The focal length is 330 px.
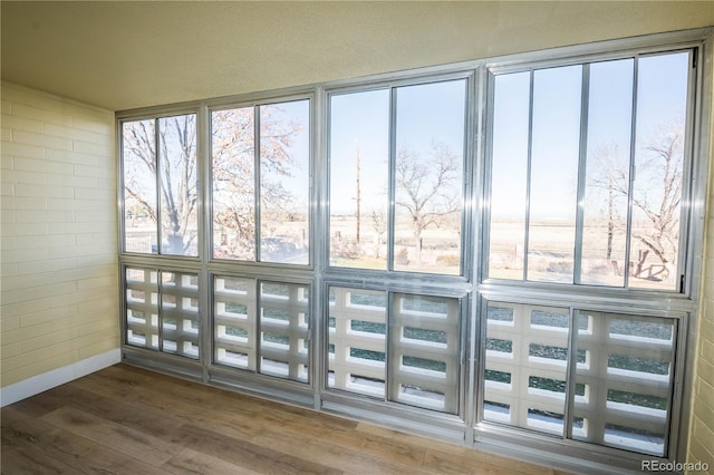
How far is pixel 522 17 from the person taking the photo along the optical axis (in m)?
1.71

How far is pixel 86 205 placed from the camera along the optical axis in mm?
3219

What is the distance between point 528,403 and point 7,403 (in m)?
4.09

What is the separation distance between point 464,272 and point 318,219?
47.4 inches

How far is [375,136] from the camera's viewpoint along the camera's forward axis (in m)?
2.54

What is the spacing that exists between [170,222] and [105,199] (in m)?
0.78

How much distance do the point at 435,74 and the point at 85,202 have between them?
3.45 m

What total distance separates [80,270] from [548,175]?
4.17 metres

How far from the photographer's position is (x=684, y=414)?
191cm

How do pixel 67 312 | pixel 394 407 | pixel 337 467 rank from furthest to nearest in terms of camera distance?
pixel 67 312 → pixel 394 407 → pixel 337 467

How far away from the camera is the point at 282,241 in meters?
2.87

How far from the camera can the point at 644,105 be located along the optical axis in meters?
1.94

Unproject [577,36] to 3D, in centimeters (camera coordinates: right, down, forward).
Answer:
(127, -116, 188)

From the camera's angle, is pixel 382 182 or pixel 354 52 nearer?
pixel 354 52

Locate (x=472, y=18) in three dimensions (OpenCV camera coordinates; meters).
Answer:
(0.61, -1.16, 1.73)

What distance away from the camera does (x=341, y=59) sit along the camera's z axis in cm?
220

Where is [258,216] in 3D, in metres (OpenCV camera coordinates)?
(-0.89, -0.19, 2.93)

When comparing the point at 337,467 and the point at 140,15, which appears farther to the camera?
the point at 337,467

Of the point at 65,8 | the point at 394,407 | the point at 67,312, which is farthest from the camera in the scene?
the point at 67,312

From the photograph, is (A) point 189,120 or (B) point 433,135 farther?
(A) point 189,120

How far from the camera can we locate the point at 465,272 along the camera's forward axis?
231 centimetres

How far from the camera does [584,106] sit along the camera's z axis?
80.4 inches

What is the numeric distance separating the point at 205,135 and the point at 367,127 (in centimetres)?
157
